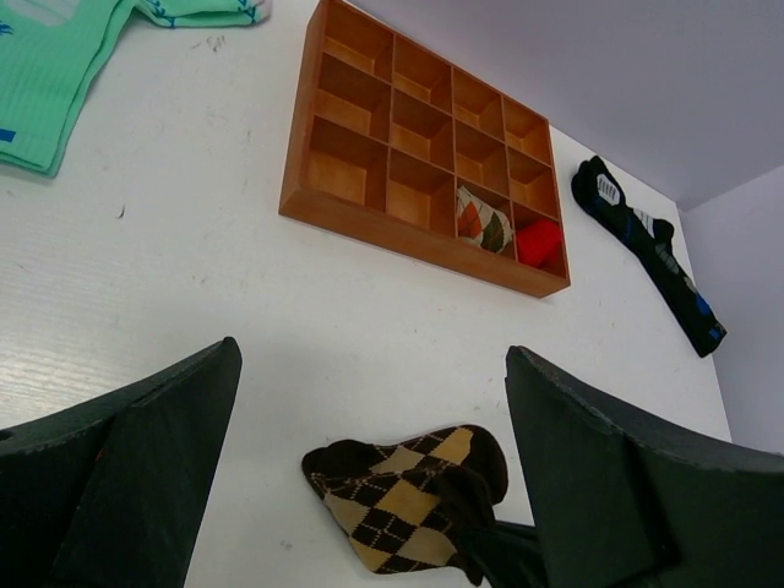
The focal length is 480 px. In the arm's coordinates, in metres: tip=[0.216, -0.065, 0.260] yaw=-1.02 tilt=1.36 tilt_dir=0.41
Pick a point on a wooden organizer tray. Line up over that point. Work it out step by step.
Wooden organizer tray: at (349, 168)
Where the gripper would land: (192, 443)
Error right in the picture: about 0.103 m
Error up in the picture: about 0.286 m
Picture right, in the arm's axes = (cos(yaw), sin(yaw)) = (cos(-1.02), sin(-1.02)) = (0.523, -0.852)
Picture up, in the arm's axes = (-sin(yaw), cos(yaw)) = (0.852, 0.523)
Move = error right * picture right + error up * picture up = 0.103 * (0.523, -0.852) + 0.286 * (0.852, 0.523) = (0.298, 0.062) m
Goal = tip + move = (0.216, -0.065) + (0.298, 0.062) = (0.514, -0.003) m
Length of the move = sqrt(0.298^2 + 0.062^2) = 0.304 m
Lined up to begin with (within 0.02 m)? 0.304 >= 0.02, so no
